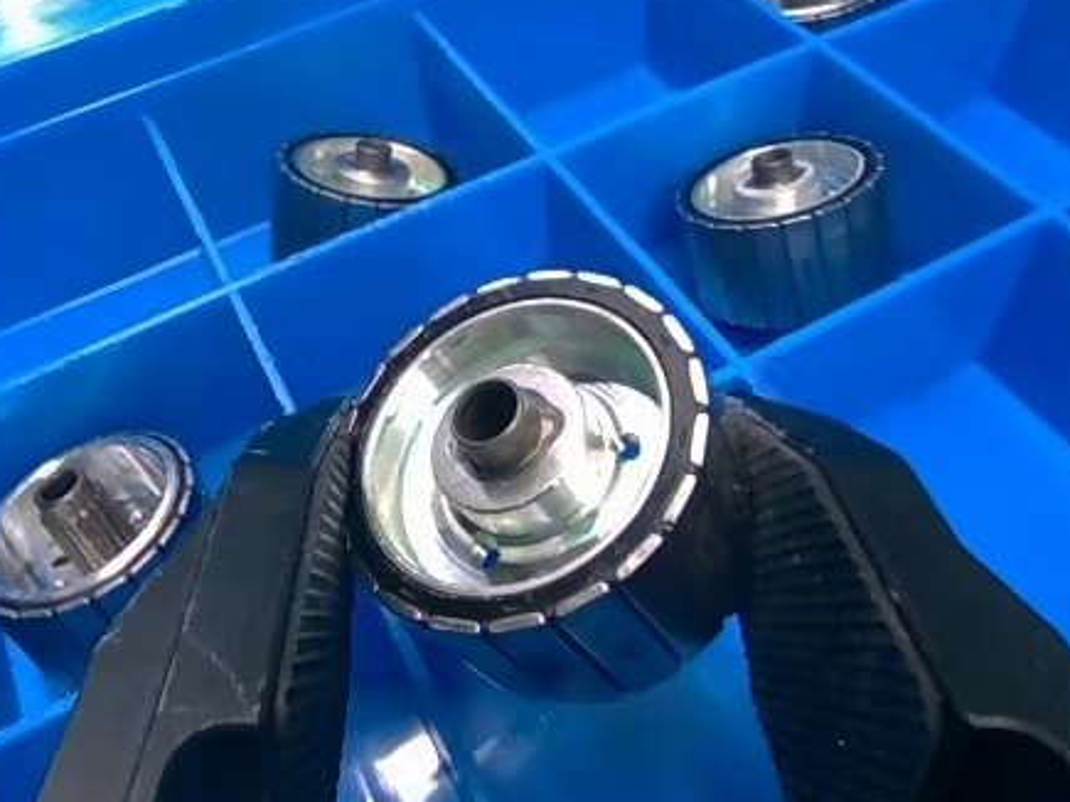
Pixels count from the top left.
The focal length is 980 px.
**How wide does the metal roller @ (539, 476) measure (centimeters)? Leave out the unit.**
3.5

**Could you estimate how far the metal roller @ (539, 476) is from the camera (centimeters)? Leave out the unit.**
8.3

